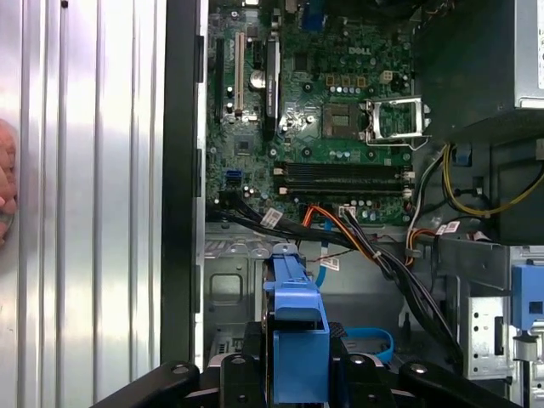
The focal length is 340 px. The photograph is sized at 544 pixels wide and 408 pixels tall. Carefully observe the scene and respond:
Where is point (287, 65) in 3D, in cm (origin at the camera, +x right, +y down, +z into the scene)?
(2.0, -16.5, 38.5)

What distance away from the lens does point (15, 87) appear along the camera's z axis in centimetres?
37.4

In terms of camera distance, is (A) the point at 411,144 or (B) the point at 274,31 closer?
(B) the point at 274,31

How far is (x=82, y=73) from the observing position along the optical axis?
38.2 centimetres

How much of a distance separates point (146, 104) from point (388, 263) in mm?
316

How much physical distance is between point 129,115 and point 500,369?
42.5 centimetres

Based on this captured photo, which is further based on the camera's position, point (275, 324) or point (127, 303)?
point (127, 303)

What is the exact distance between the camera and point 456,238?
309mm

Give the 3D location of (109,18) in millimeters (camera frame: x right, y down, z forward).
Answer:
(-187, -221, 385)

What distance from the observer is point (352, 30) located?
0.391 metres

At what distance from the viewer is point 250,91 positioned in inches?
14.82

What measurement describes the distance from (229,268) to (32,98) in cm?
29.5

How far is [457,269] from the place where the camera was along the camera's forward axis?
31.0cm

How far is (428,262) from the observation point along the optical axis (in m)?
0.350

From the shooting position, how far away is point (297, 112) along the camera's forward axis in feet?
1.260

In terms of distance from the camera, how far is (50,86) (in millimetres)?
378

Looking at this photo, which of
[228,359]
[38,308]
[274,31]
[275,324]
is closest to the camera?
[228,359]

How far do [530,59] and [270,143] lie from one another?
9.42 inches

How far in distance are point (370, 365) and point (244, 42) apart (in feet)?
1.174

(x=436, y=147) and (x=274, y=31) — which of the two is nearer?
(x=274, y=31)

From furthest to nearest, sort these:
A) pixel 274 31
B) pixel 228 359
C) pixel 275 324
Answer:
1. pixel 274 31
2. pixel 275 324
3. pixel 228 359

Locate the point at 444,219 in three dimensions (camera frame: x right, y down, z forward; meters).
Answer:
(0.207, 0.013, 0.399)

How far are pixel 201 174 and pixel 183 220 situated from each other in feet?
0.108
